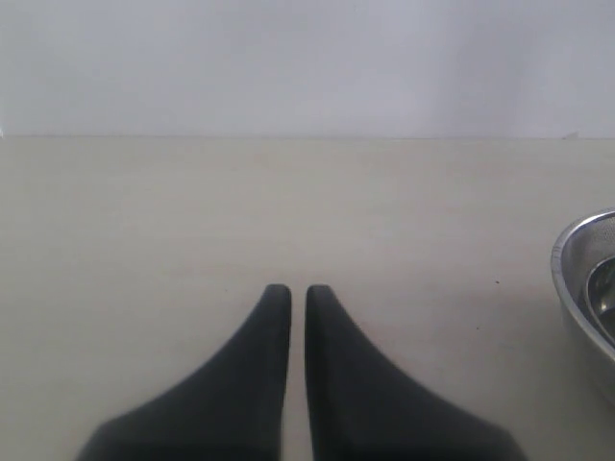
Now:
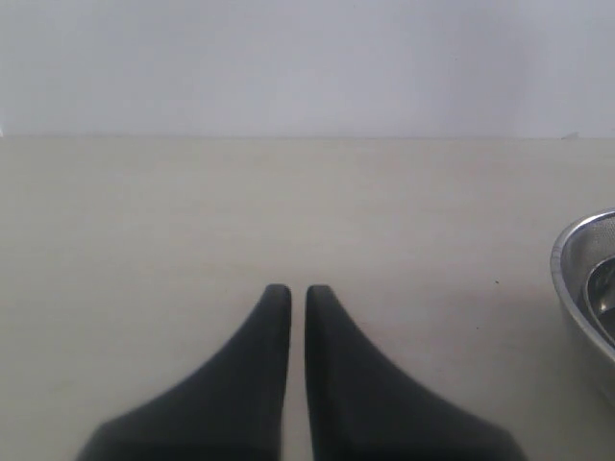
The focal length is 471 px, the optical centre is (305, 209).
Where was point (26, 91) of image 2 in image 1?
[26, 92]
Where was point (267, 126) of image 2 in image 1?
[267, 126]
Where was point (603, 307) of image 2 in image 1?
[604, 307]
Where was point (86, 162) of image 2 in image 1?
[86, 163]
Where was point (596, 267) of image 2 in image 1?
[596, 267]
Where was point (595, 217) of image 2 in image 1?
[595, 217]
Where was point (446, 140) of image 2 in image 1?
[446, 141]
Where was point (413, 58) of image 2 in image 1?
[413, 58]
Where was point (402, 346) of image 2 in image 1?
[402, 346]
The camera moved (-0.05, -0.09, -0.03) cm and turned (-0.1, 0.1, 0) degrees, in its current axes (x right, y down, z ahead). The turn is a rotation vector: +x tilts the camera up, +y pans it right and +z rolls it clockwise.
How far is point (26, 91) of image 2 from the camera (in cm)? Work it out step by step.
Same point in image 1: (26, 92)
Lens distortion: small
With the camera's turn undone = (26, 92) rotated by (0.1, -0.1, 0) degrees = (25, 91)
Shift in x = 25 - 26 = -1 px, too small to triangulate
Estimated depth ~ 65.9 cm
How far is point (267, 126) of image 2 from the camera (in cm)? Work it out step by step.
Same point in image 1: (267, 126)
Lens distortion: small
With the camera's turn undone = (267, 126) rotated by (0.1, -0.1, 0) degrees = (266, 125)
Shift in x = 266 - 267 = -1 px, too small to triangulate
Estimated depth ~ 67.8 cm
